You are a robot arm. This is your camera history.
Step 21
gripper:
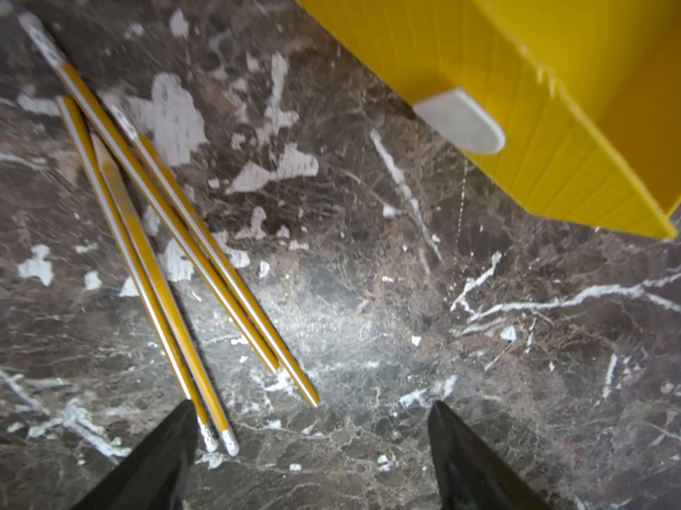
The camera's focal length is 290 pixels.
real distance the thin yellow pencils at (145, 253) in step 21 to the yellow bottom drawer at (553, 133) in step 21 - 18.2cm
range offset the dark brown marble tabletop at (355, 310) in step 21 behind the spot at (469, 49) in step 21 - 7.7cm
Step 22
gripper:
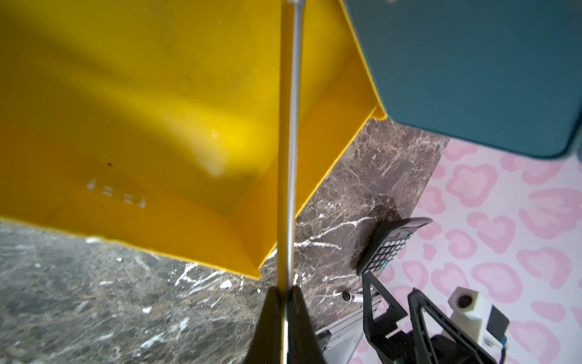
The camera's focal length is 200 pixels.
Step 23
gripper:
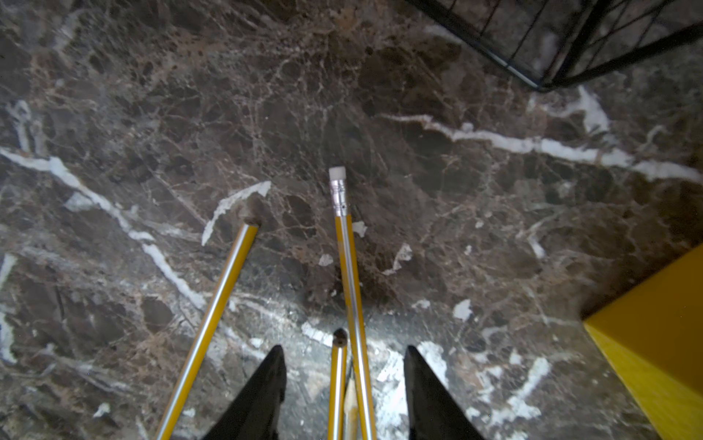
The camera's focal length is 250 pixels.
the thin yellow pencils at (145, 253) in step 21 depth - 13.3cm
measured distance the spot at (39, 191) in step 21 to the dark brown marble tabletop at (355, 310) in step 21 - 17.0cm
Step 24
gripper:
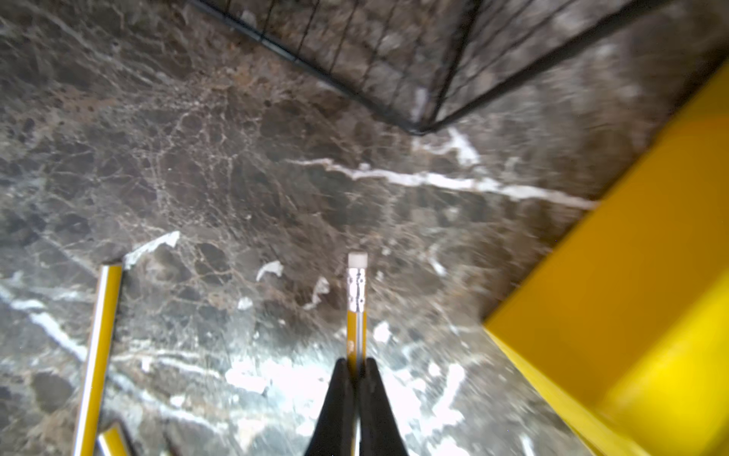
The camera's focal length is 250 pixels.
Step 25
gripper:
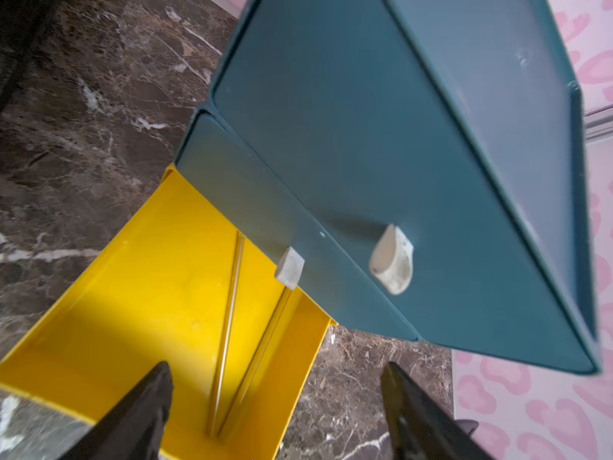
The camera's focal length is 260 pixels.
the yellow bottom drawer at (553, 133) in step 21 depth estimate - 11.7cm
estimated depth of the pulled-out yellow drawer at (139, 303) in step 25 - 20.2cm
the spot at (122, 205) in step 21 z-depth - 12.5cm
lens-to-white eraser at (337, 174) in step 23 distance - 10.7cm
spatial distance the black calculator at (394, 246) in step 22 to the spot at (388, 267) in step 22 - 22.8cm
